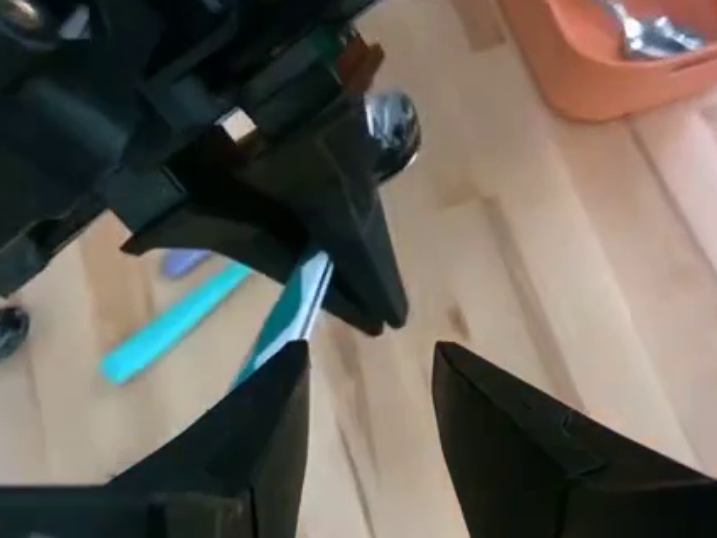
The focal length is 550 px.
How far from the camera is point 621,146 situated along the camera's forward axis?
0.338 meters

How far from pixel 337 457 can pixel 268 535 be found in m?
0.251

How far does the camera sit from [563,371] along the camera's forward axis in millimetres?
308

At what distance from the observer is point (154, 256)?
33.9 centimetres

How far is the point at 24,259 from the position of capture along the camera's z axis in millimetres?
146

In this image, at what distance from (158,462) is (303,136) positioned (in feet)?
0.254

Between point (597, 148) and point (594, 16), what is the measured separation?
92 mm

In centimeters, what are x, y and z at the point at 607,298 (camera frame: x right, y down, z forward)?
(14.0, 1.7, 31.7)

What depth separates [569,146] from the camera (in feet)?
1.118

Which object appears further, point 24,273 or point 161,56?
point 24,273

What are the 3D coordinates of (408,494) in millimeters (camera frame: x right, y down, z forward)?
(27, 122, 297)

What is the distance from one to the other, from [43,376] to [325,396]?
17.5 centimetres

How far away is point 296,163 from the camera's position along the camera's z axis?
12.4 cm

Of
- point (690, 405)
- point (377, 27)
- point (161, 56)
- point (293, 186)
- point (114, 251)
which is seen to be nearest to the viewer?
point (161, 56)

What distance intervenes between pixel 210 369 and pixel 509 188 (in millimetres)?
209

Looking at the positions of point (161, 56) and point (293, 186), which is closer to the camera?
point (161, 56)

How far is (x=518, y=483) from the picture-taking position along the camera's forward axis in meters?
0.073

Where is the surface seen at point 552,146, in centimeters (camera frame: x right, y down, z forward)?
(11.7, -7.5, 34.1)

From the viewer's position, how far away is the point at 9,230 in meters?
0.085

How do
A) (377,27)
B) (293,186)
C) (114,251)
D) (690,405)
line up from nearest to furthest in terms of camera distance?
(293,186), (690,405), (114,251), (377,27)

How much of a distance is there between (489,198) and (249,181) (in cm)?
22.6

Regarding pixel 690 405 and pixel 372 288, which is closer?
pixel 372 288

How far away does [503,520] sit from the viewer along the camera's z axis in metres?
0.077
